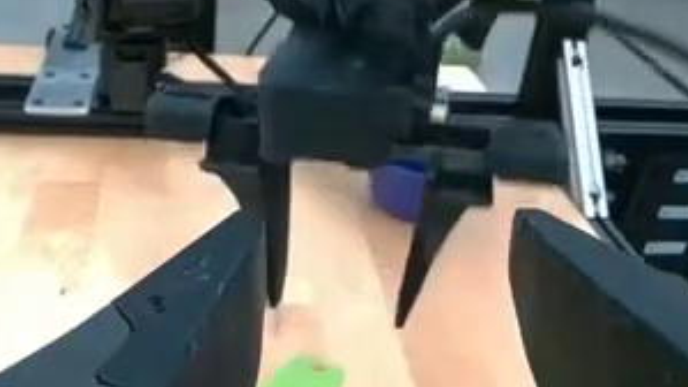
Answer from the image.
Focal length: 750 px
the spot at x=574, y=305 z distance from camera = 8.7 cm
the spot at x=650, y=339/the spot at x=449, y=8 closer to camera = the spot at x=650, y=339
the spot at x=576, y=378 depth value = 8.8 cm
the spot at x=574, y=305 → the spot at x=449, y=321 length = 39.8 cm
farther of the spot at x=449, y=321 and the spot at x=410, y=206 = the spot at x=410, y=206
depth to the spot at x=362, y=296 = 48.5 cm
